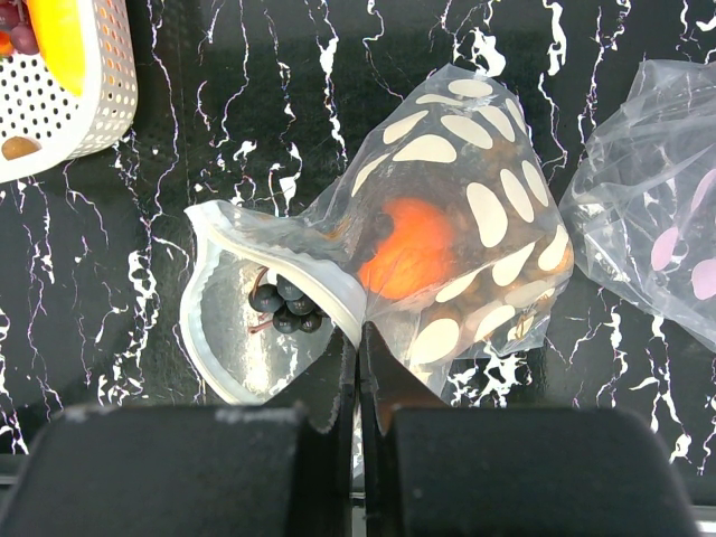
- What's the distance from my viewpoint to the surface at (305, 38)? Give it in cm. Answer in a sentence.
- From the viewpoint of this photo, the surface at (305, 38) is 35.1 cm away.
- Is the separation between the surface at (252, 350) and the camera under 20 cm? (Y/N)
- N
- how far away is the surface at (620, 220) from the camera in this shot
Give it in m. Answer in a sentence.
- The estimated depth of the surface at (620, 220) from the camera is 0.259 m.
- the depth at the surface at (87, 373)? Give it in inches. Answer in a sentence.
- The camera is separated from the surface at (87, 373) by 16.4 in.
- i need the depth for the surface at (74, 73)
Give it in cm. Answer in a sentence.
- The surface at (74, 73) lies at roughly 31.9 cm from the camera.
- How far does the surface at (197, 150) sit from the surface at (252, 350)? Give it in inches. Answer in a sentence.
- Taking depth into account, the surface at (252, 350) and the surface at (197, 150) are 7.0 in apart.
